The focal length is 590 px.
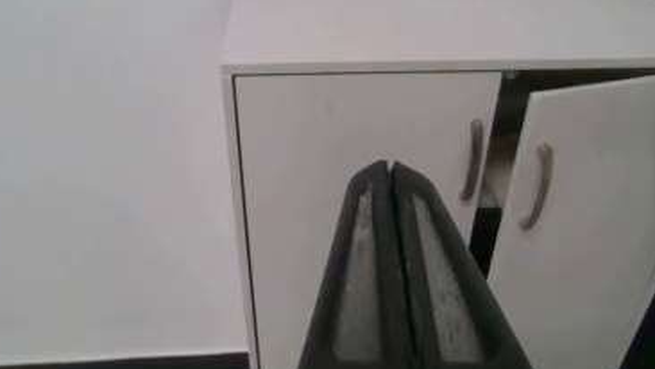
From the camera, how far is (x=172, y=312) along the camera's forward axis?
96.7 cm

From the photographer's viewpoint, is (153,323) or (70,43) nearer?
(70,43)

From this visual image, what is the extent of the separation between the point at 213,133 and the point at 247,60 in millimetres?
325

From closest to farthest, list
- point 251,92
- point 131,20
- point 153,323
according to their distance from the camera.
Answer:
point 251,92 < point 131,20 < point 153,323

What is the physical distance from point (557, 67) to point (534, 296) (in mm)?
280

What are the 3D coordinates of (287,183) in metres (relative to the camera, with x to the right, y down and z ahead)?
(-0.037, 0.000, 0.533)

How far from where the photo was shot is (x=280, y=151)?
0.513m

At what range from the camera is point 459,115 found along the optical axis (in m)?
0.520

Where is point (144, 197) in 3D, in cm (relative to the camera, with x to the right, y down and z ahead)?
(-26.1, 2.0, 83.8)

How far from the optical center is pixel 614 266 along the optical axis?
0.645 m

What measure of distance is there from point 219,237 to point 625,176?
56.4 cm

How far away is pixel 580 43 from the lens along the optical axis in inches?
20.71

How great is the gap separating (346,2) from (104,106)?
34.8 cm

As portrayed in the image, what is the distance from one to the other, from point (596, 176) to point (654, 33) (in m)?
0.147

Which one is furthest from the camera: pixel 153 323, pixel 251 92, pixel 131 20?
pixel 153 323

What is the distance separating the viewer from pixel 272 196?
53.8 cm

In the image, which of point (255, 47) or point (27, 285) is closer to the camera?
point (255, 47)

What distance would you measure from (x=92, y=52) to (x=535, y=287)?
1.944 ft

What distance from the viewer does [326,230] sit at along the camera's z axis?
1.870 ft

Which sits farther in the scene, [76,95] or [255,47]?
[76,95]

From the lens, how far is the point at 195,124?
78.2 centimetres

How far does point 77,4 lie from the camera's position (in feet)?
2.261

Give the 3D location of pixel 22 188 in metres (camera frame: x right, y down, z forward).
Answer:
(-0.420, 0.007, 0.813)
